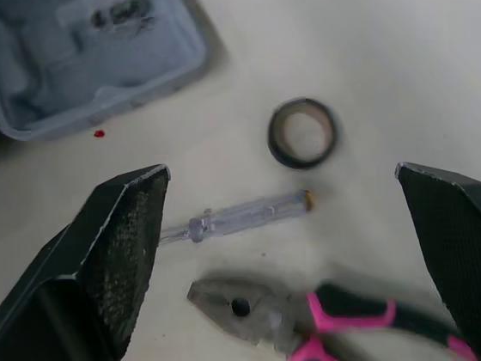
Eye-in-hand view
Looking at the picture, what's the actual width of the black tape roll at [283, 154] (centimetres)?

Close to 4.3 cm.

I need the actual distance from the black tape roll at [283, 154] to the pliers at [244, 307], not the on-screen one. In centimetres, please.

Looks like 8.7 cm.

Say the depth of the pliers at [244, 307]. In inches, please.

Close to 6.7 in.

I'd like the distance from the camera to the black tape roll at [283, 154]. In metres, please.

Roughly 0.202 m from the viewpoint.

